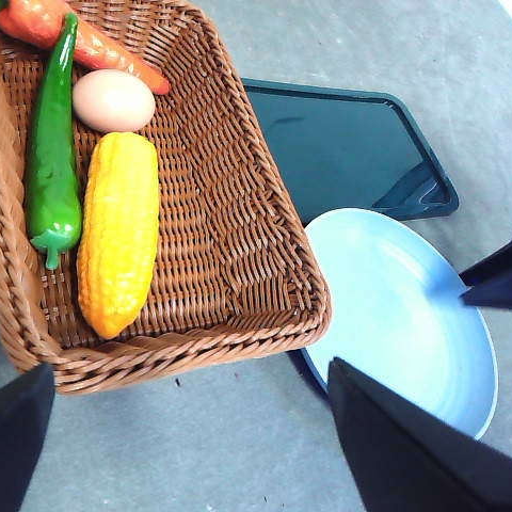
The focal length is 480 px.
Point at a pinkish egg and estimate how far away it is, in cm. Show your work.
Pixel: (112, 101)
Edges: (74, 101), (155, 101)
Size in pixels = 155 - 74 = 81 px
Physical size: about 5.8 cm
Depth = focal length * physical size / size in pixels = 480 * 5.8 / 81 = 34.4 cm
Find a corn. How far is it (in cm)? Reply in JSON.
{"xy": [118, 245], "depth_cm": 27.8}
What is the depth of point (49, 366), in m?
0.120
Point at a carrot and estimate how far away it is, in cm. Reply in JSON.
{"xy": [58, 26], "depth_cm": 33.1}
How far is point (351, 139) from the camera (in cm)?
52.1
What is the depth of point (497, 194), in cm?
60.0
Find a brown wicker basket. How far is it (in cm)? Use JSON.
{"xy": [254, 257], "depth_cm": 33.9}
